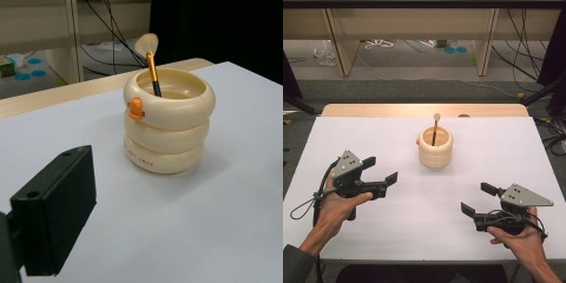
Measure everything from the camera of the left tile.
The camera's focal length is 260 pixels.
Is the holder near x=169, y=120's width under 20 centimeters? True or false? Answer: true
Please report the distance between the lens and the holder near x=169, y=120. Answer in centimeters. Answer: 25.5
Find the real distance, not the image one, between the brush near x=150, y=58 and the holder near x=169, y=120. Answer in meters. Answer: 0.083
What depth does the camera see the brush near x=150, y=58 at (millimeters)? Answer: 288
